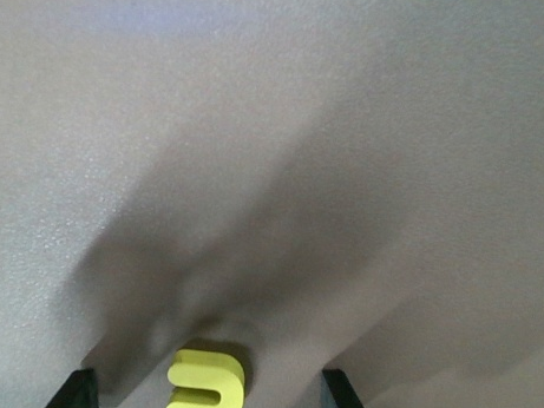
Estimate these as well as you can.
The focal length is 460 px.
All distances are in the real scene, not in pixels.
How far off is the spot at pixel (23, 33) from the spot at pixel (23, 131)? Tell me briefly.

About 2.6 centimeters apart.

How far off is the spot at pixel (437, 112) from the spot at pixel (249, 394)? Tell me briefly.

About 10.4 centimeters apart.

How far off is the spot at pixel (307, 17) from the spot at pixel (0, 225)? Tell me briefly.

About 10.6 centimeters apart.

Check: the spot at pixel (307, 17) nearer than 4.7 centimeters to camera? True or false?

false

Give me the difference in range between the spot at pixel (249, 394) and the spot at pixel (23, 33), the first being farther. Tell me briefly.

By about 3.2 centimeters.

camera to the spot at pixel (23, 131) distance pls
Tell me briefly.

Maybe 12.3 centimeters.

